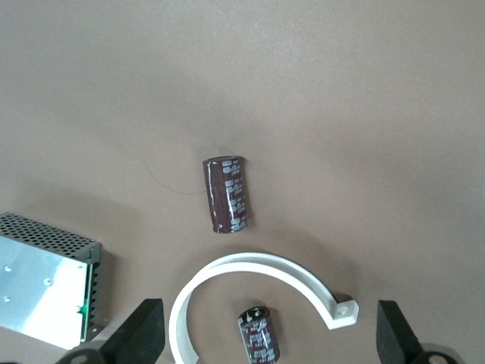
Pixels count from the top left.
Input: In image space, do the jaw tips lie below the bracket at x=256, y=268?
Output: yes
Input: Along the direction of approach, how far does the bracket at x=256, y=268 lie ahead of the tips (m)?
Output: 0.143 m
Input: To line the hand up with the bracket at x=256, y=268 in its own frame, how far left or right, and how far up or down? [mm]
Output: left: 21 mm, down: 23 mm
